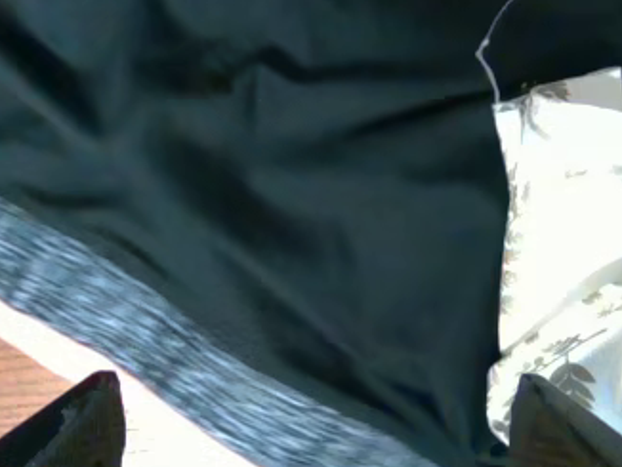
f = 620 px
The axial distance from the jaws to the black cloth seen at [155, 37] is seven inches.
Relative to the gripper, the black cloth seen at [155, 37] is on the left.
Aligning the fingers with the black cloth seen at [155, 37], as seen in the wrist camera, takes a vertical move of one inch up.
